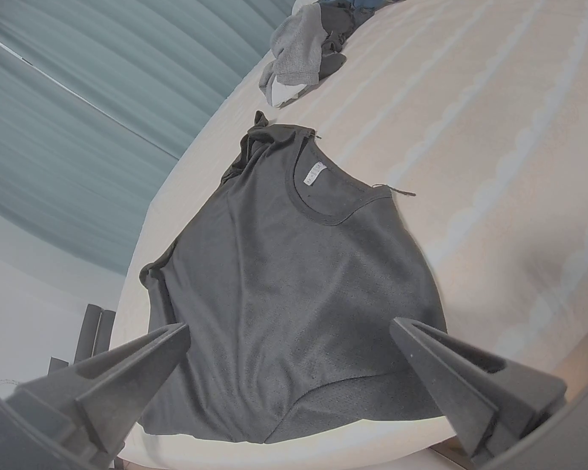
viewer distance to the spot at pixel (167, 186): 107 cm
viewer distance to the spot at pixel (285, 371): 16 cm
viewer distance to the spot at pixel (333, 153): 25 cm
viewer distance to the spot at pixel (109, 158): 132 cm
